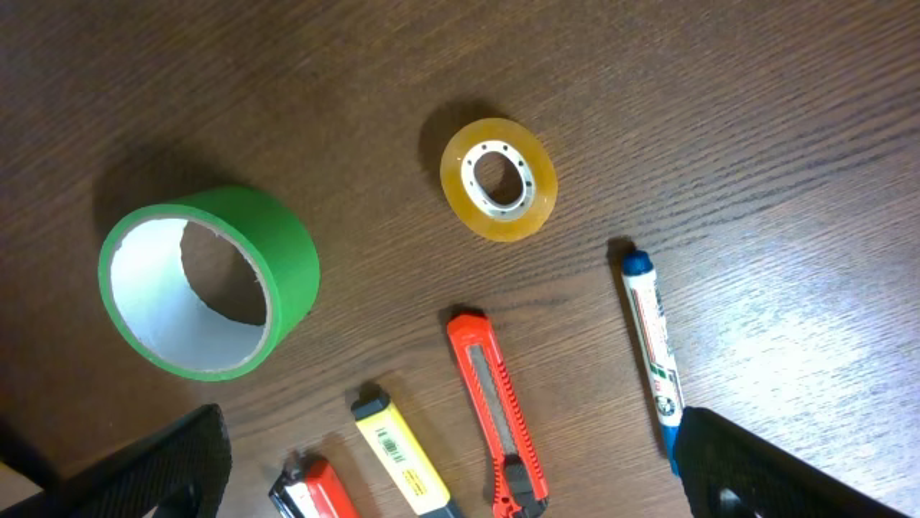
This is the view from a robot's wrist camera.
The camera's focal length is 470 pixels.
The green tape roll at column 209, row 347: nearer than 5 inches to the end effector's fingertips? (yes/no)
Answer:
no
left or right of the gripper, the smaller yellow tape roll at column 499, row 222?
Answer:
right
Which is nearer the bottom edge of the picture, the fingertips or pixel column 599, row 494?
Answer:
pixel column 599, row 494
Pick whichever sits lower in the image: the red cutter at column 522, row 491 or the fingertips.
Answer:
the red cutter at column 522, row 491
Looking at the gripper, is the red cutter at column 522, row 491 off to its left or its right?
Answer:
right
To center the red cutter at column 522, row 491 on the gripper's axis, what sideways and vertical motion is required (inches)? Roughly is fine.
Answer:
right by 2 inches and down by 7 inches
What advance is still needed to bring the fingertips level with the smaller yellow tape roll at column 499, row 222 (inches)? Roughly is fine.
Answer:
5 inches
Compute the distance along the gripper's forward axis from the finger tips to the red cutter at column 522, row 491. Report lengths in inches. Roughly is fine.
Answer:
5 inches
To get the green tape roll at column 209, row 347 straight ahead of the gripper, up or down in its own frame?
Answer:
down
